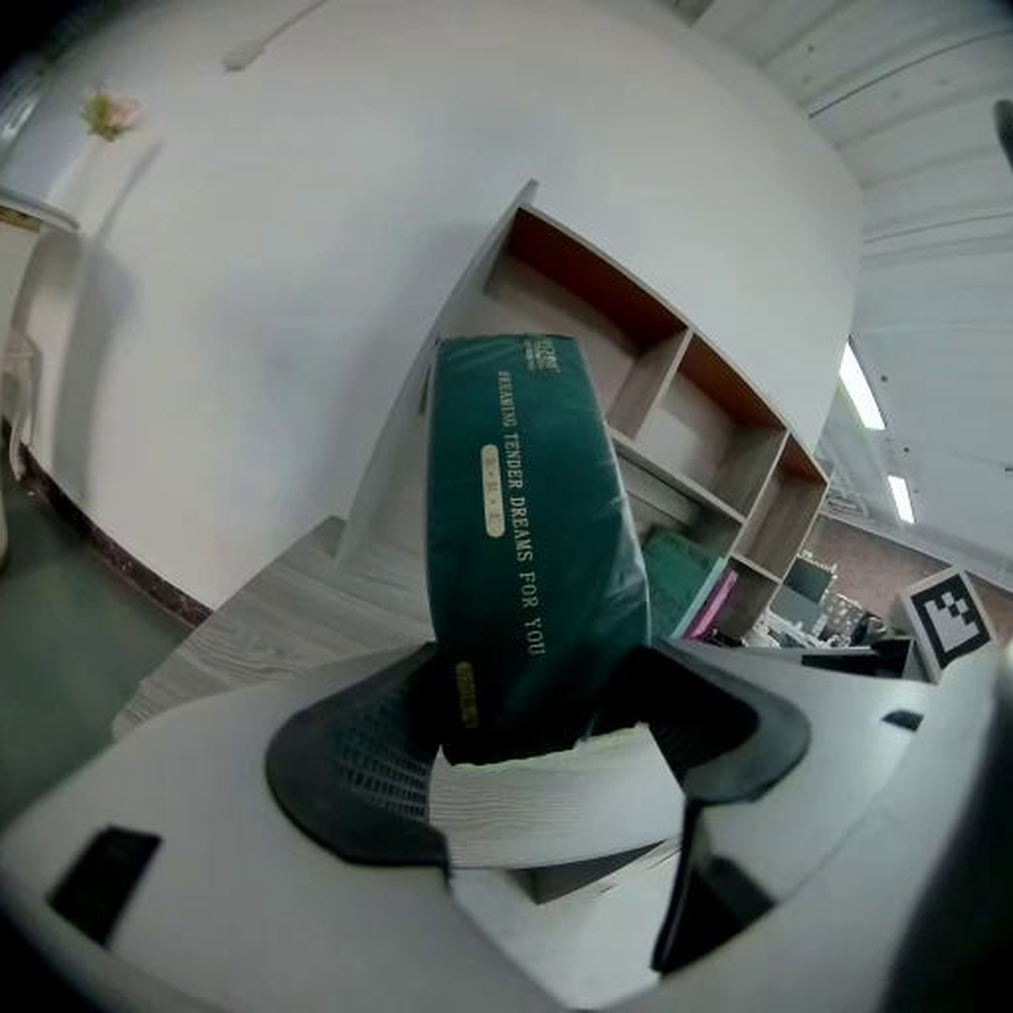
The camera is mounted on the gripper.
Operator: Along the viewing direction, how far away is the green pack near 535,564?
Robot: 99 millimetres
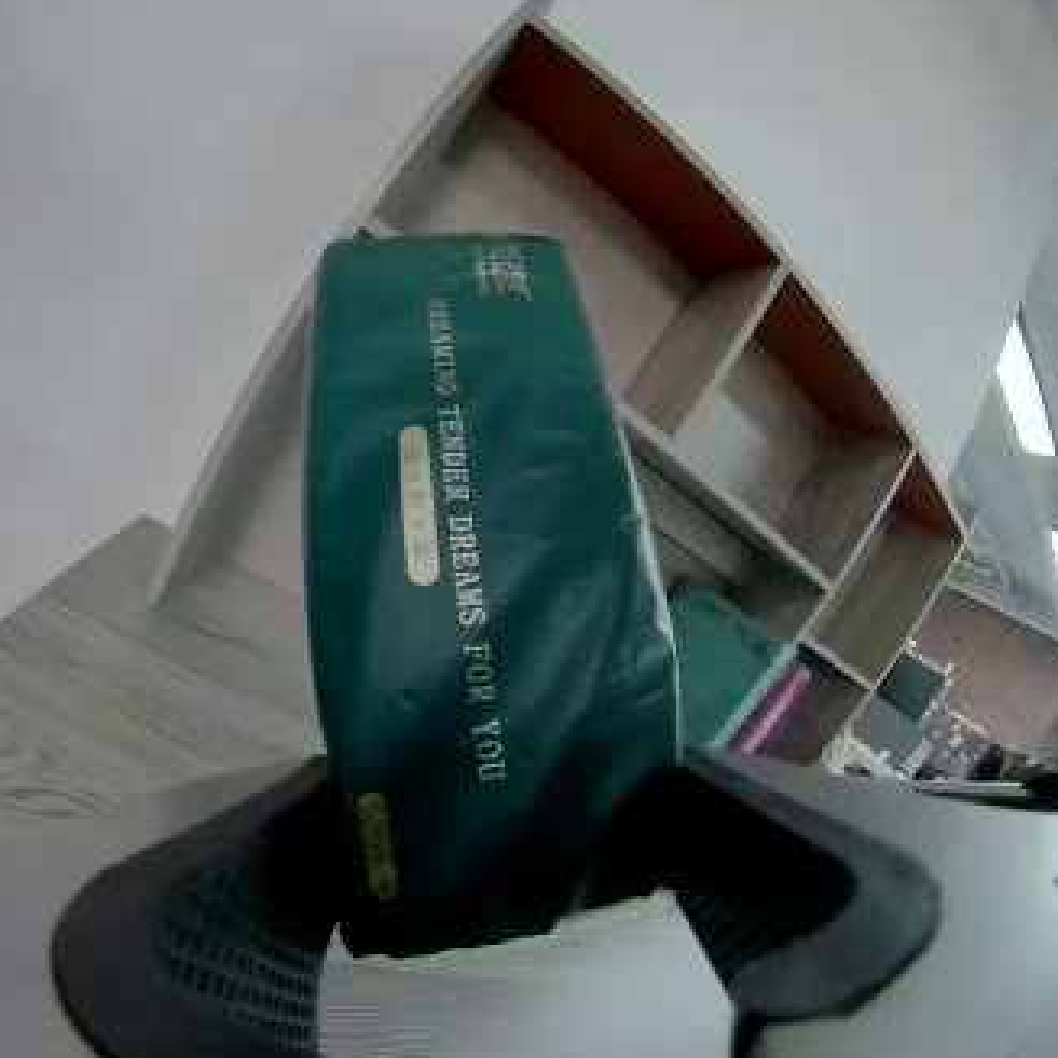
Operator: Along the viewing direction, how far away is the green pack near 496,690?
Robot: 94 millimetres
